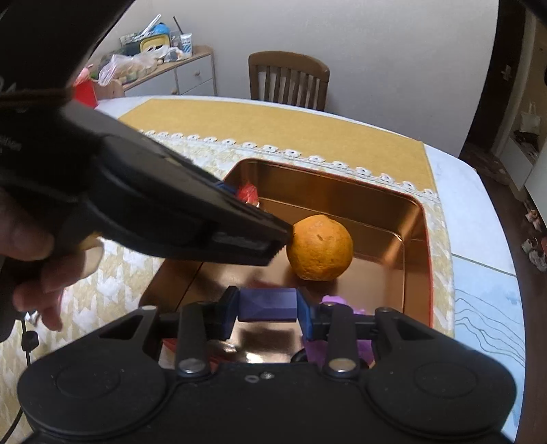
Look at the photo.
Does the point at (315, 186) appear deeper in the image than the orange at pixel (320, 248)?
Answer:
yes
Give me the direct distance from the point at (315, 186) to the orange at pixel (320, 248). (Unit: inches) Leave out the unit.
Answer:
3.3
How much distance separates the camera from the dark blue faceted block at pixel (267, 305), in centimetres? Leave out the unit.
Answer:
13.1
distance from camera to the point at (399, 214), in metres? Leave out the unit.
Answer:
0.226
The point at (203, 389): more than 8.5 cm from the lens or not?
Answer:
no
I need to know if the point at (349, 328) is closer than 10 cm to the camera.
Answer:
yes
